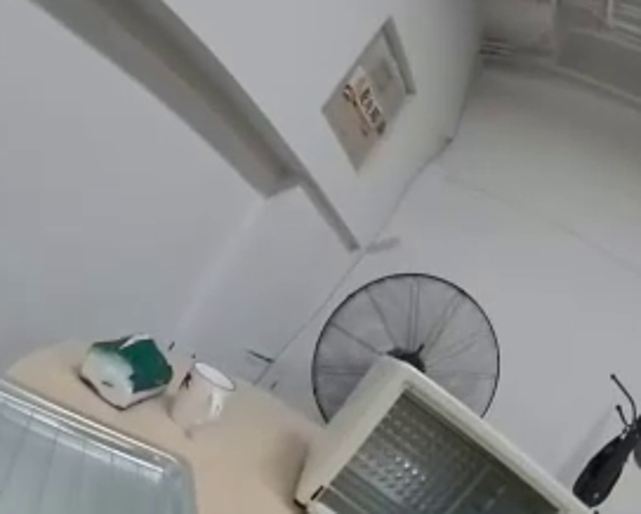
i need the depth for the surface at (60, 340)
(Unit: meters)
Approx. 0.98 meters.

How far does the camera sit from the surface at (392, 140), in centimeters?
Approx. 182 centimeters.

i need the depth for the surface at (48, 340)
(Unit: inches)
Approx. 37 inches.

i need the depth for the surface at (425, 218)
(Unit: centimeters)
Approx. 201 centimeters.

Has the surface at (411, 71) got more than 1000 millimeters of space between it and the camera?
Yep.

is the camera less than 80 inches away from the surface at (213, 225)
Yep.

